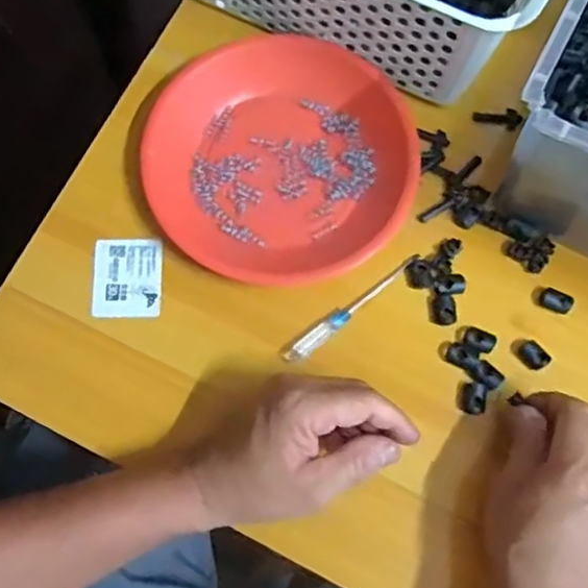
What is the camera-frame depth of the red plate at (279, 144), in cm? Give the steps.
Opposite edges: (138, 160), (419, 160)
True size across the view: about 20.7 cm
Size in the image = 419 - 138 = 281 px
Focal length: about 670 px
Distance from the camera = focal length * true size / size in the image = 670 * 20.7 / 281 = 49.4 cm
